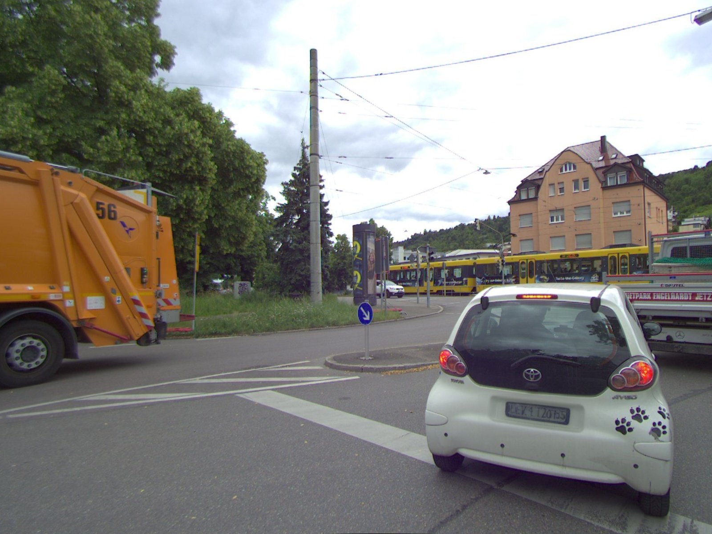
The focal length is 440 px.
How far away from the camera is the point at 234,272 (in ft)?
123

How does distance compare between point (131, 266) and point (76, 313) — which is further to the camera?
point (131, 266)

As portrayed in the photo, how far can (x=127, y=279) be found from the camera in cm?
833

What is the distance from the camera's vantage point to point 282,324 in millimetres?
16391

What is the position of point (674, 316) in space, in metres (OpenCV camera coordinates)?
(5.22, 0.78, 6.84)

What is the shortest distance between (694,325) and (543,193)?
50714mm

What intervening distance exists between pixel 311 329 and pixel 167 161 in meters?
7.53

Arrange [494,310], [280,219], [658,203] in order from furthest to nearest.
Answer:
[658,203] > [280,219] > [494,310]

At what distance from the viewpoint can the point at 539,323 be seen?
155 inches

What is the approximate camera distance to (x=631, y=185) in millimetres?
46375

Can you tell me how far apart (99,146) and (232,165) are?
5.52 meters

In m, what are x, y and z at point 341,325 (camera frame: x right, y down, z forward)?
(-0.54, 2.10, 16.53)

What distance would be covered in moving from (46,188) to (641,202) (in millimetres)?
53593

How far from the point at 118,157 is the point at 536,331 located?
14.8 m

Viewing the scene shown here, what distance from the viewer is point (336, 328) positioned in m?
15.1

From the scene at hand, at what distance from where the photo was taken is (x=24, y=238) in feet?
23.0

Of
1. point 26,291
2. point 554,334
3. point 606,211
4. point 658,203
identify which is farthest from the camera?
point 658,203

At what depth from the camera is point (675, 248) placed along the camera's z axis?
874 centimetres

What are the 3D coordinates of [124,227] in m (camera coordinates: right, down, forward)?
(-4.29, -0.70, 8.46)

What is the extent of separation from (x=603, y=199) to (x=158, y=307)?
51590 mm

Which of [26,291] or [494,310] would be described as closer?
[494,310]

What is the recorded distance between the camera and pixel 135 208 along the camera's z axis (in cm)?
861

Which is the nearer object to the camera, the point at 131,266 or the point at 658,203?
the point at 131,266
